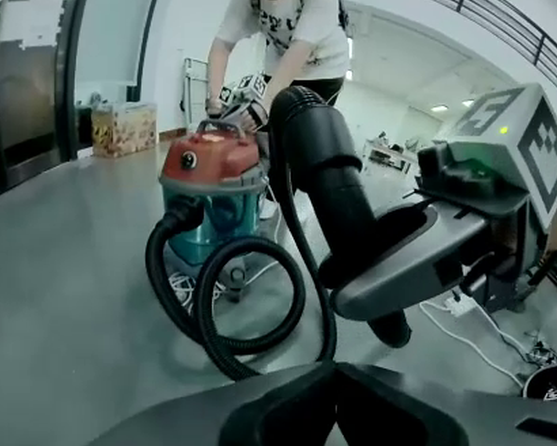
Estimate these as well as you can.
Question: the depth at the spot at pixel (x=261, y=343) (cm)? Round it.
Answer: 48 cm

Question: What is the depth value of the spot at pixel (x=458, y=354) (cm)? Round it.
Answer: 46 cm

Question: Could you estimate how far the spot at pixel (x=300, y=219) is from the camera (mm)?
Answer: 1209 mm

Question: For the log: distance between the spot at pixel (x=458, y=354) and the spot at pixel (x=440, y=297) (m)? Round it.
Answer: 0.33 m

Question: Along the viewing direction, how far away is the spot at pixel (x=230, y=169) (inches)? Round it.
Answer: 21 in

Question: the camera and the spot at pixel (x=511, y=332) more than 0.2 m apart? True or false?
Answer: True

